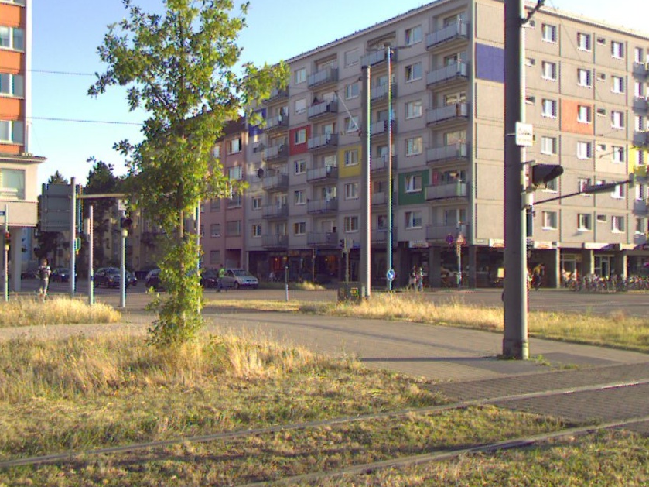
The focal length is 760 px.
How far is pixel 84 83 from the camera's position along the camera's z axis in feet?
31.1

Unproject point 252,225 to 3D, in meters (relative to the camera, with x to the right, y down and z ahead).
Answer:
(-7.62, -1.76, 79.38)

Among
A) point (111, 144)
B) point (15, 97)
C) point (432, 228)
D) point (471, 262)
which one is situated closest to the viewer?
point (111, 144)

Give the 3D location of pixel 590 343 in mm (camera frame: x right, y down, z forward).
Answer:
(4552, 1672, 14119)

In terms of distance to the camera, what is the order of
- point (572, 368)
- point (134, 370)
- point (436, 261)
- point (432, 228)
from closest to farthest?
point (134, 370) < point (572, 368) < point (432, 228) < point (436, 261)

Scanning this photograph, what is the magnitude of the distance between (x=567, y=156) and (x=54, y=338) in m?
57.5

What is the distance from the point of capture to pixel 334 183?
6881 centimetres

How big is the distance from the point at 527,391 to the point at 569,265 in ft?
203

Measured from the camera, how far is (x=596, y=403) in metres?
8.43

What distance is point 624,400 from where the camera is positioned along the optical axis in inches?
347

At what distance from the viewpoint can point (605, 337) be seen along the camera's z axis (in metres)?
14.7

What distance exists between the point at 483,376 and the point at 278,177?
214 feet

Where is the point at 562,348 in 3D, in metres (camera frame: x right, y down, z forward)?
(3.85, 1.66, 13.27)

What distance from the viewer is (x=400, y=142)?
205 ft

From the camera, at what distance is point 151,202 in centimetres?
1004

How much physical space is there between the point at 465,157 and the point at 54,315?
44.8 meters

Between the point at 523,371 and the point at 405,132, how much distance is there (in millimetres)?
52489

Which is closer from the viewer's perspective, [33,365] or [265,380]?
[265,380]

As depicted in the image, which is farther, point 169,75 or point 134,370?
point 169,75

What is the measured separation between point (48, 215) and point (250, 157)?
1633 inches

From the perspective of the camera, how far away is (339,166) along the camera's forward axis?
224ft

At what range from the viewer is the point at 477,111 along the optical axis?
57771 millimetres
